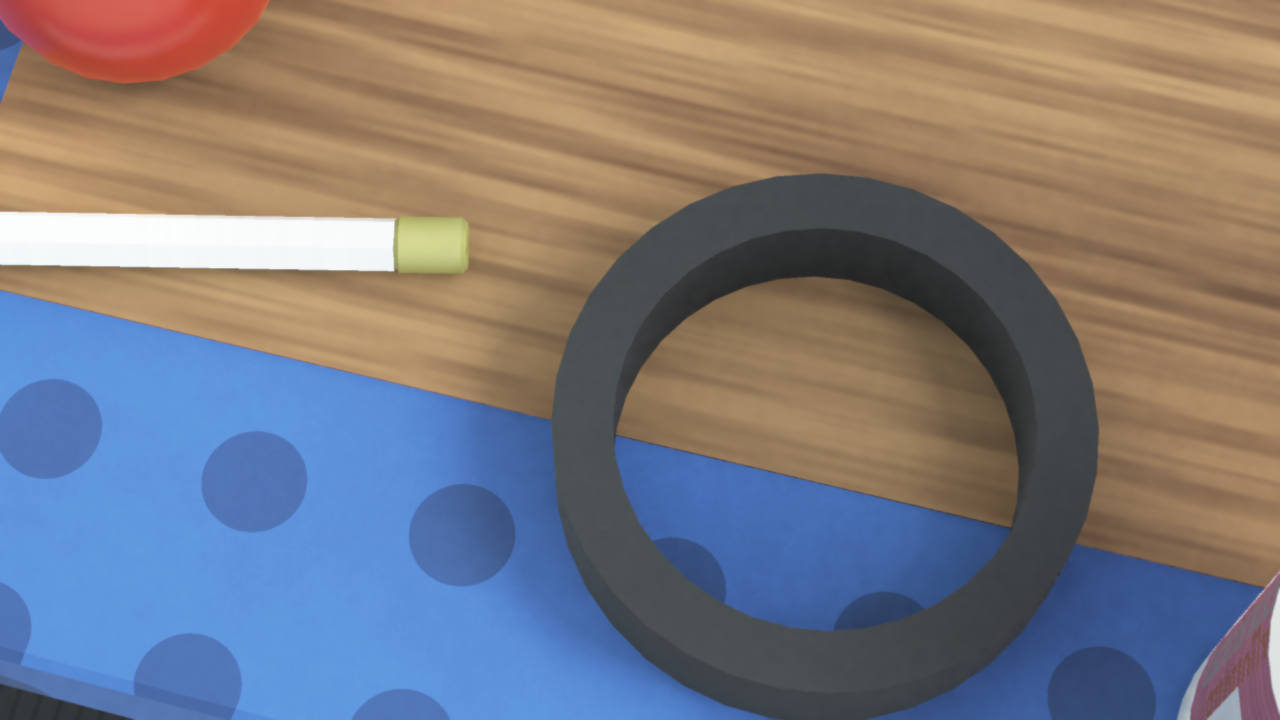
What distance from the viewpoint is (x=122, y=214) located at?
1.698ft

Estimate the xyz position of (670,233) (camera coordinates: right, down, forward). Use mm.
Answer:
(6, -23, 498)

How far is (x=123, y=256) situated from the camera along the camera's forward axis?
513 mm

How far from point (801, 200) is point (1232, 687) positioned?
0.121m

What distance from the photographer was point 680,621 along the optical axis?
473mm

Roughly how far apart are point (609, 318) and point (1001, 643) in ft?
0.299

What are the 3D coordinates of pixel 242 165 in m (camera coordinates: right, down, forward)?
(-0.077, -0.038, 0.528)

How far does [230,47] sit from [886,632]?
16.8 centimetres

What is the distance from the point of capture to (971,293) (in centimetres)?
49.6

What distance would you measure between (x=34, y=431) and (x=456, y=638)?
8.9 cm

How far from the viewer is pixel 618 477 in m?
0.482

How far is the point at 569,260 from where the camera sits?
522 millimetres

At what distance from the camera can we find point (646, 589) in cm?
47.5

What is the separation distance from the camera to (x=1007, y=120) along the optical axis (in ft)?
1.747

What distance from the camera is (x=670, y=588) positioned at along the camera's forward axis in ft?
1.557

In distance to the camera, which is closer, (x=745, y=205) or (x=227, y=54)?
(x=745, y=205)

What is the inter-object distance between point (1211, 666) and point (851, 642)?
0.062 m

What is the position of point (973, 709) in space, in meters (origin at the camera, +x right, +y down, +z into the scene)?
(0.061, 0.064, 0.493)

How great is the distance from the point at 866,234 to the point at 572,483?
7.2cm
